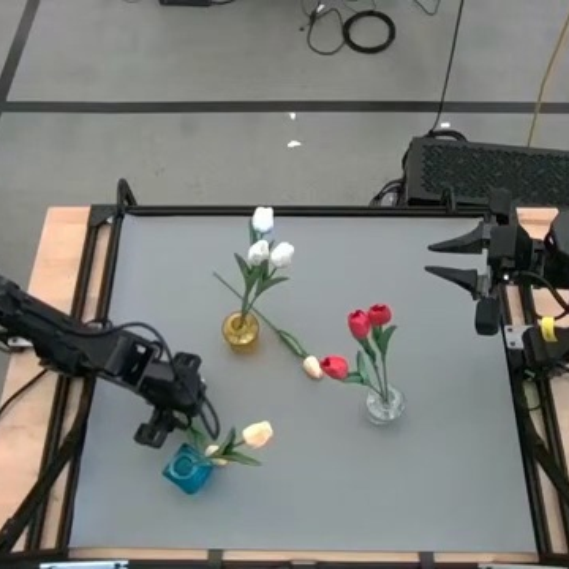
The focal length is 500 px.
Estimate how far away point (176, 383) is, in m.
0.783
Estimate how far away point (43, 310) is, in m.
0.719
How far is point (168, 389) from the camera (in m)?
0.782
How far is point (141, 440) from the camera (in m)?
0.865
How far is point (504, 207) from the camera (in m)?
0.645
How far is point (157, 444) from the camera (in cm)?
85.9
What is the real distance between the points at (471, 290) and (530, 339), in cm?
36.9
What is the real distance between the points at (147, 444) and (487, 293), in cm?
60.2
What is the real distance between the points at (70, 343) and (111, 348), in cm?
5.9
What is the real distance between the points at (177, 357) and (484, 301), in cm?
57.6
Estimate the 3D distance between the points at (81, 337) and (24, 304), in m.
0.091
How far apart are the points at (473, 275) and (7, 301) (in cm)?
62.4
